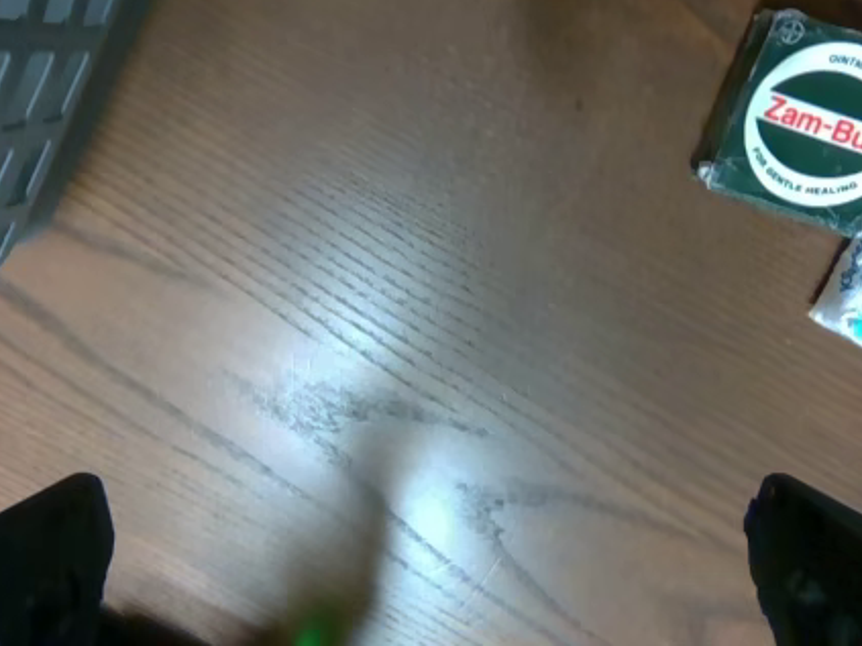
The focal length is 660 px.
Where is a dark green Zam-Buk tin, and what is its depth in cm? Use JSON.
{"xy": [832, 94], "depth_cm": 22.6}
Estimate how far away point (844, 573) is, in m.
0.072
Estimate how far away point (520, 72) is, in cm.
26.1
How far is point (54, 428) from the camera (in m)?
0.335
